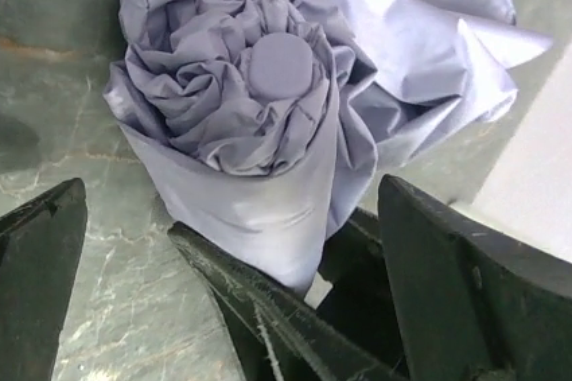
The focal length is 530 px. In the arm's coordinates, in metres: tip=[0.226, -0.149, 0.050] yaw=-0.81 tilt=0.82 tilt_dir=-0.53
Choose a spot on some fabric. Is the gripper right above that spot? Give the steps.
Fabric: at (320, 46)
Spot straight below the gripper: (133, 127)
Offset right in the image ≈ 0.037 m
Offset up in the image ≈ 0.033 m
Image right, in the arm's axes = (cos(yaw), sin(yaw)) = (cos(-0.81), sin(-0.81)) = (0.689, -0.724)
Image up, in the arm's axes = (-sin(yaw), cos(yaw)) = (0.724, 0.689)
Move = offset right · image right + offset up · image up = 0.037 · (0.689, -0.724) + 0.033 · (0.724, 0.689) = (0.049, -0.004) m
Goal = tip + move = (0.226, -0.149) + (0.049, -0.004) = (0.275, -0.153) m
Length of the move = √(0.049² + (-0.004)²) = 0.049 m
Lined up (within 0.02 m)? 0.049 ≥ 0.02, so no
